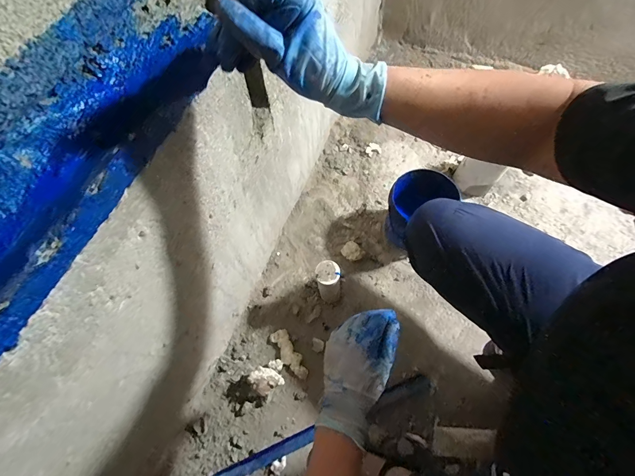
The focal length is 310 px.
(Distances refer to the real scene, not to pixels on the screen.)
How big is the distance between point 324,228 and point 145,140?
0.585 metres

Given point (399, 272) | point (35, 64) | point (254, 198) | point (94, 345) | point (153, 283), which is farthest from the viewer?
point (399, 272)

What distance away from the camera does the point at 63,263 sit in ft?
0.890

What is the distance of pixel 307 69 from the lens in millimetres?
262

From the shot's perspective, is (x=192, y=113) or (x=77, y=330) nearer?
(x=77, y=330)

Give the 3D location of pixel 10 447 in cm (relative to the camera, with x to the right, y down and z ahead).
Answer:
(-28.0, 19.1, 28.3)

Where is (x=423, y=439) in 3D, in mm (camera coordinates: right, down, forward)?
(214, 408, 627)

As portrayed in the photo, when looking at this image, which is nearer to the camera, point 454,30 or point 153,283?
point 153,283

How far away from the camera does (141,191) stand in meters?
0.326

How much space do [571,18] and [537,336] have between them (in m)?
0.999

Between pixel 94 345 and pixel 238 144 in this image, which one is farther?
pixel 238 144

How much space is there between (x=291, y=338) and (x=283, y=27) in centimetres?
63.3

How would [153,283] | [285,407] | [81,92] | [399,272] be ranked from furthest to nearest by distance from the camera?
[399,272] → [285,407] → [153,283] → [81,92]

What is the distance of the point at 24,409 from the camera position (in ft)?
0.917

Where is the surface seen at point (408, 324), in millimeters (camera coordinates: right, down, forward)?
(220, 208, 746)

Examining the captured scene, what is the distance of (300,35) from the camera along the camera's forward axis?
0.248 metres

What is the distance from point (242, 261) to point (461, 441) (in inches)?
22.58

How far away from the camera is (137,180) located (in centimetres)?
31.7

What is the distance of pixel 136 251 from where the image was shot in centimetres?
35.2

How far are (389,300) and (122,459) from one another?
616mm

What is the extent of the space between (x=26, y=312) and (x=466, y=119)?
1.400ft

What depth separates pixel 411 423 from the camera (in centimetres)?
64.4

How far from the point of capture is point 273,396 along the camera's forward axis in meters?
0.682
